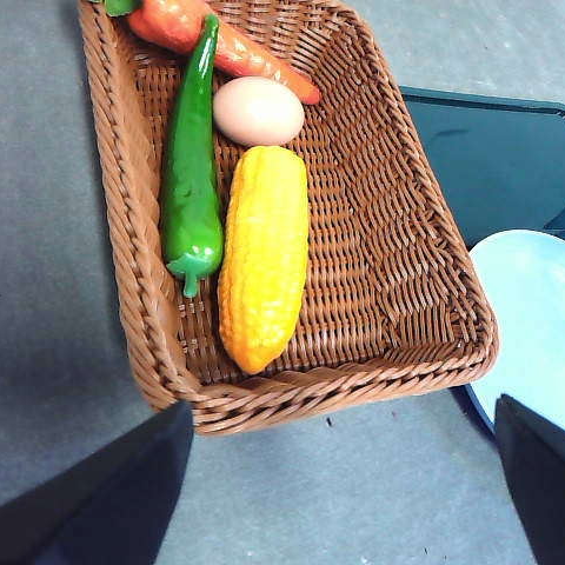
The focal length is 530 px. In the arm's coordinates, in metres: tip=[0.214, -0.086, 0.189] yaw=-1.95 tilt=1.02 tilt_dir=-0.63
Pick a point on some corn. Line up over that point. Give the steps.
Corn: at (264, 271)
Spot straight below the gripper: (213, 543)
Gap right in the picture ≈ -0.002 m
Gap up in the picture ≈ 0.119 m
Picture right, in the arm's axes = (cos(yaw), sin(yaw)) = (cos(-1.95), sin(-1.95)) = (-0.370, -0.929)
Picture up, in the arm's axes = (-sin(yaw), cos(yaw)) = (0.929, -0.370)
Move = gap right × picture right + gap up × picture up = -0.002 × (-0.370, -0.929) + 0.119 × (0.929, -0.370) = (0.111, -0.042) m
Goal = tip + move = (0.214, -0.086) + (0.111, -0.042) = (0.325, -0.128) m
Length of the move = √(0.111² + (-0.042)²) = 0.119 m
Already lined up (within 0.02 m)? 0.119 ≥ 0.02, so no
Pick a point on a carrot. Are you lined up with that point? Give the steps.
Carrot: at (197, 28)
Spot straight below the gripper: (213, 543)
Gap right in the picture ≈ -0.062 m
Gap up in the picture ≈ 0.272 m
Picture right, in the arm's axes = (cos(yaw), sin(yaw)) = (cos(-1.95), sin(-1.95)) = (-0.370, -0.929)
Picture up, in the arm's axes = (-sin(yaw), cos(yaw)) = (0.929, -0.370)
Move = gap right × picture right + gap up × picture up = -0.062 × (-0.370, -0.929) + 0.272 × (0.929, -0.370) = (0.276, -0.043) m
Goal = tip + move = (0.214, -0.086) + (0.276, -0.043) = (0.490, -0.129) m
Length of the move = √(0.276² + (-0.043)²) = 0.279 m
Lined up (within 0.02 m)? 0.279 ≥ 0.02, so no
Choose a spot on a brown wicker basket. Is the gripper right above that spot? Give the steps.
Brown wicker basket: at (413, 284)
Spot straight below the gripper: (213, 543)
Gap right in the picture ≈ 0.097 m
Gap up in the picture ≈ 0.148 m
Picture right, in the arm's axes = (cos(yaw), sin(yaw)) = (cos(-1.95), sin(-1.95)) = (-0.370, -0.929)
Picture up, in the arm's axes = (-sin(yaw), cos(yaw)) = (0.929, -0.370)
Move = gap right × picture right + gap up × picture up = 0.097 × (-0.370, -0.929) + 0.148 × (0.929, -0.370) = (0.102, -0.145) m
Goal = tip + move = (0.214, -0.086) + (0.102, -0.145) = (0.316, -0.231) m
Length of the move = √(0.102² + (-0.145)²) = 0.177 m
Lined up (within 0.02 m)? 0.177 ≥ 0.02, so no
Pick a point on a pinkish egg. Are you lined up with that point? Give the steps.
Pinkish egg: at (257, 112)
Spot straight below the gripper: (213, 543)
Gap right in the picture ≈ -0.016 m (as if seen from straight overhead; perspective puts the point's pixel right of the landing spot)
Gap up in the picture ≈ 0.236 m
Picture right, in the arm's axes = (cos(yaw), sin(yaw)) = (cos(-1.95), sin(-1.95)) = (-0.370, -0.929)
Picture up, in the arm's axes = (-sin(yaw), cos(yaw)) = (0.929, -0.370)
Move = gap right × picture right + gap up × picture up = -0.016 × (-0.370, -0.929) + 0.236 × (0.929, -0.370) = (0.225, -0.072) m
Goal = tip + move = (0.214, -0.086) + (0.225, -0.072) = (0.439, -0.158) m
Length of the move = √(0.225² + (-0.072)²) = 0.236 m
Lined up (within 0.02 m)? 0.236 ≥ 0.02, so no
